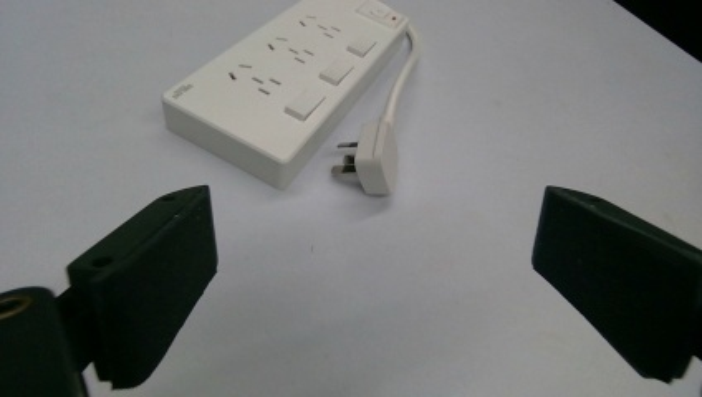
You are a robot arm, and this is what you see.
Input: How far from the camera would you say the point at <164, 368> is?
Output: The camera is 14.9 cm from the point at <164, 368>.
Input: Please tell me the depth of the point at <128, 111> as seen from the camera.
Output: That's 22.4 cm.
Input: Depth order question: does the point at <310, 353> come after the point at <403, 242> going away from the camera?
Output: No.
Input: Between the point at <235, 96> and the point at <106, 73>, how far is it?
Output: Close to 9.9 cm.
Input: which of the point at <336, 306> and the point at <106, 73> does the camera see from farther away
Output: The more distant is the point at <106, 73>.
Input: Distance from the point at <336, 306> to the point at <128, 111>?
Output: It comes to 17.7 cm.
